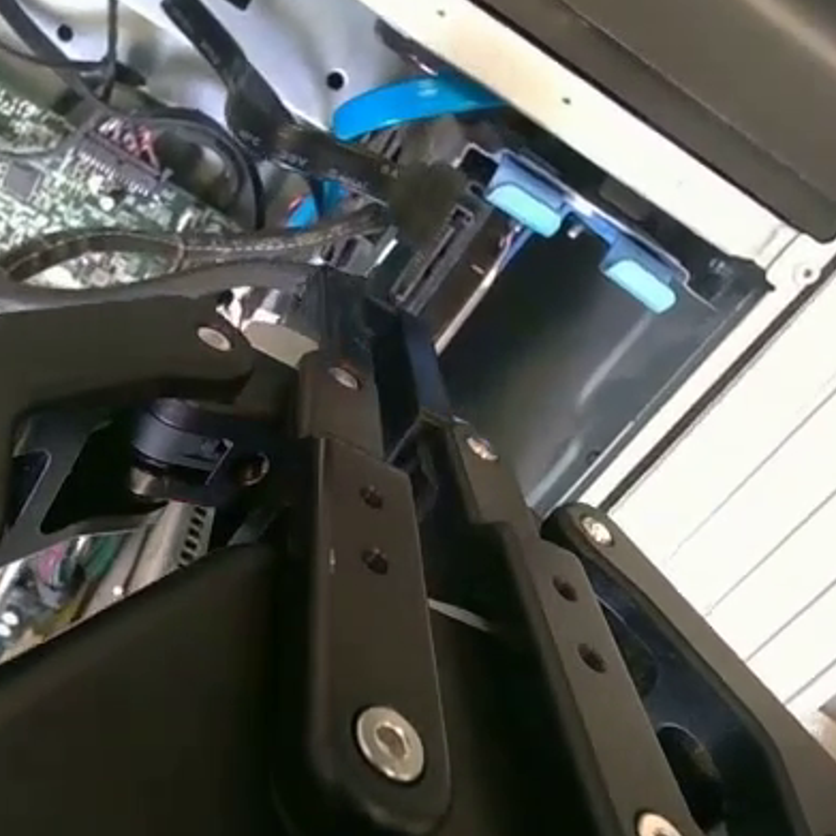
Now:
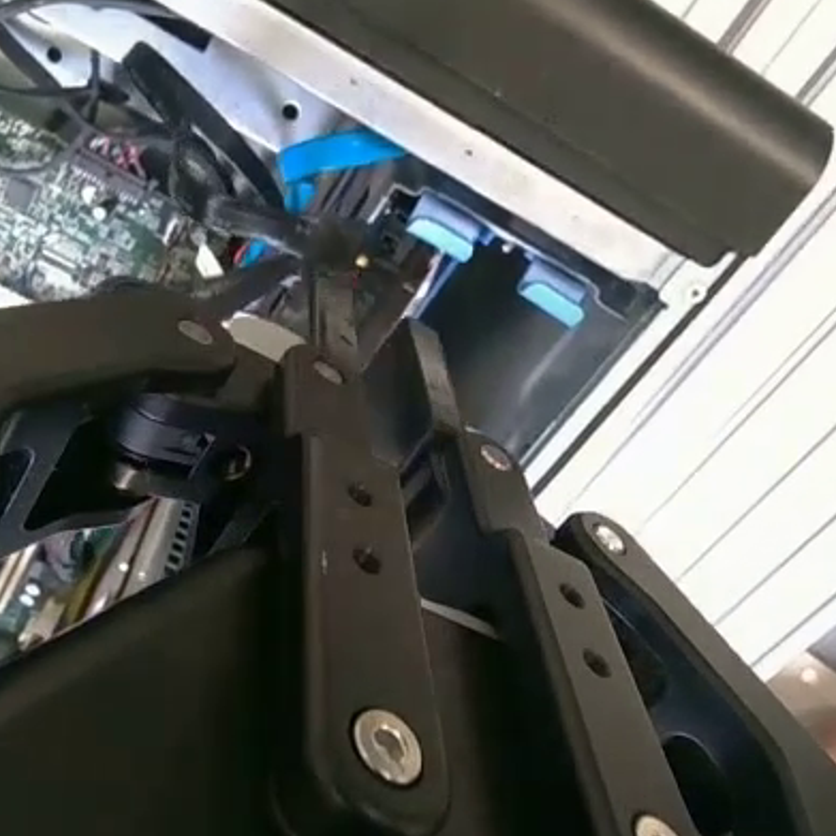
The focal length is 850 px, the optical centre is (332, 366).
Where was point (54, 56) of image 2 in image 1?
[65, 34]
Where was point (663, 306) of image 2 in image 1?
[769, 289]
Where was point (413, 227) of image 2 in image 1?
[494, 194]
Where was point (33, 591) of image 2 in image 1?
[10, 619]
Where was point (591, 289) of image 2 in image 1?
[680, 273]
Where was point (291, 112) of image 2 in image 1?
[336, 80]
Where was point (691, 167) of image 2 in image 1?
[815, 127]
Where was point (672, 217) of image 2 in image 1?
[790, 183]
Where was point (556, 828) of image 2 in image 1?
on the gripper
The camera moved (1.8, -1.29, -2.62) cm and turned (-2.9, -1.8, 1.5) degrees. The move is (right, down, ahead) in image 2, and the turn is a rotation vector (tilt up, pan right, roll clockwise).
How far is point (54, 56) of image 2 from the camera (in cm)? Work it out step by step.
In image 1: (65, 34)
Lens distortion: small
Corrected for the turn = (65, 34) rotated by (2.9, 1.8, -1.5) degrees = (80, -6)
Parallax in y = -6 − 56 = -62 px
Pixels from centre = -6 − 366 = -372 px
Depth = (focal length × move down − pixels from centre × move ahead) / parallax = (850 × (-1.29) − (-372) × (-2.62)) / (-62) = (-1096.5 − 974.64) / (-62) = -2071.14 / (-62) = 33.4 cm
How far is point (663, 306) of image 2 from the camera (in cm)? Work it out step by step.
In image 1: (769, 289)
Lens distortion: small
Corrected for the turn = (769, 289) rotated by (2.9, 1.8, -1.5) degrees = (803, 232)
Parallax in x = 803 − 663 = 140 px
Pixels from centre = 803 − 332 = 471 px
Depth = (focal length × move right − pixels from centre × move ahead) / parallax = (850 × 1.8 − 471 × (-2.62)) / 140 = (1530 − (-1234.02)) / 140 = 2764.02 / 140 = 19.7 cm
